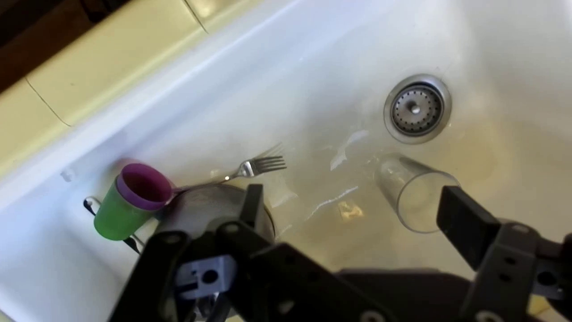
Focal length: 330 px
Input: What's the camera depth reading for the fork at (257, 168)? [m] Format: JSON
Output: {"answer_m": 0.518}
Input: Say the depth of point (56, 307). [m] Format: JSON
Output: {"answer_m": 0.436}
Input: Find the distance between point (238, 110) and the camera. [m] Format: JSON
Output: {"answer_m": 0.490}
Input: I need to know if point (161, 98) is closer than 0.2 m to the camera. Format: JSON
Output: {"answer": false}
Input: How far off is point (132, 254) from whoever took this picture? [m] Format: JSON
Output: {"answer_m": 0.549}
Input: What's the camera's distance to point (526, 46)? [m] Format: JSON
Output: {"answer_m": 0.420}
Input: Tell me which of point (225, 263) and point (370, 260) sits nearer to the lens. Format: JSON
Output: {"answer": "point (225, 263)"}
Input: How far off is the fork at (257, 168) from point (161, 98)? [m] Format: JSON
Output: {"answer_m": 0.210}
